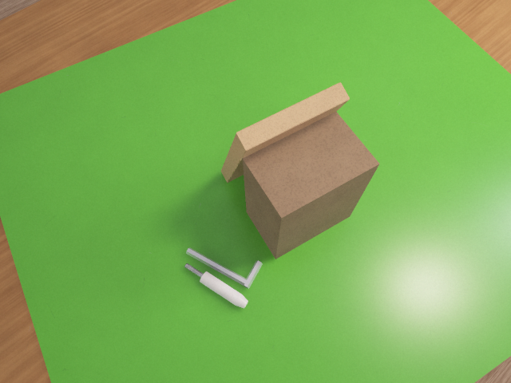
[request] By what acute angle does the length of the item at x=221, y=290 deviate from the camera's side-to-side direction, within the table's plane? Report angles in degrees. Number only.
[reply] 32
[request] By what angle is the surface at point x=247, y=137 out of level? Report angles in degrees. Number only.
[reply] 20
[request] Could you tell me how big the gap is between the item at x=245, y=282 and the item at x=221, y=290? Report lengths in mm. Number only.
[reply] 5
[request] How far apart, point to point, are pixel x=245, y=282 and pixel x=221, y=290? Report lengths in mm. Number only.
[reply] 20
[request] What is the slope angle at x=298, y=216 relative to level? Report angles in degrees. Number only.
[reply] 90
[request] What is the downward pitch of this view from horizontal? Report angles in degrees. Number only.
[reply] 64
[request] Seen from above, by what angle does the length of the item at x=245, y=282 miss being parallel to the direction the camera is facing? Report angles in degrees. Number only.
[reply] 60
